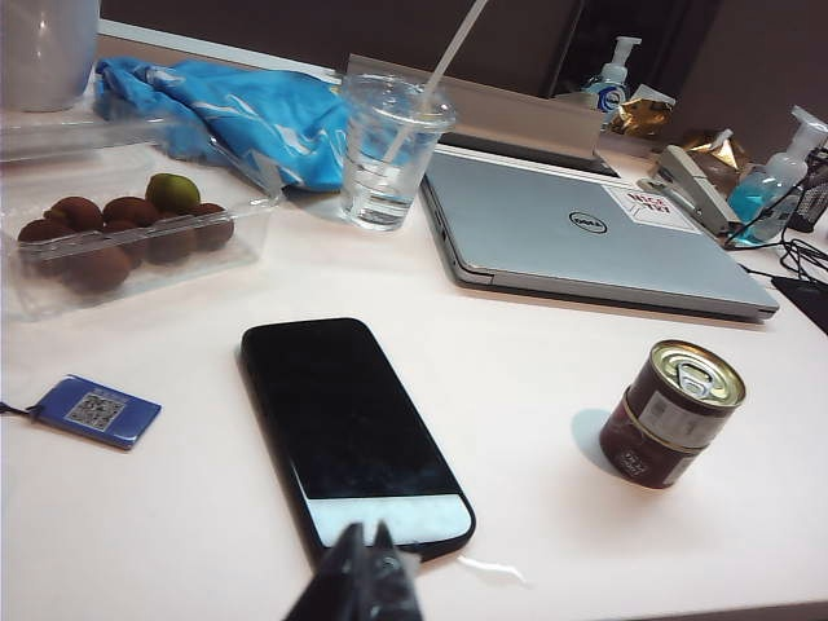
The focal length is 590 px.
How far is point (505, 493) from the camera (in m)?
0.321
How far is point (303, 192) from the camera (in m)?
0.531
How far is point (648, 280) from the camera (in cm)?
52.8
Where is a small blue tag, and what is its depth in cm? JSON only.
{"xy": [97, 409], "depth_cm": 28.9}
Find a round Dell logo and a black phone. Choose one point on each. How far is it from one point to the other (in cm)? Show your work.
Round Dell logo: pixel (589, 224), depth ≈ 59.1 cm
Black phone: pixel (351, 434), depth ≈ 31.2 cm
Gap in the image plane ≈ 25.5 cm
Depth gap = 59.1 − 31.2 = 27.9 cm
Straight-line distance = √(gap in the image plane² + depth gap²) = √(25.5² + 27.9²) = 37.8 cm
